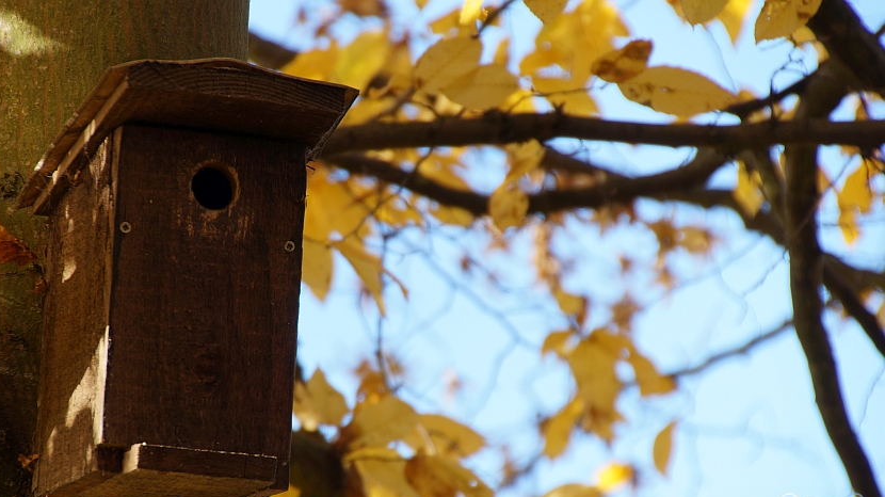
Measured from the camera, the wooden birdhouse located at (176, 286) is 104.1 cm away.
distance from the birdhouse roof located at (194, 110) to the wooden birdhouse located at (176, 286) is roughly 12.0 cm
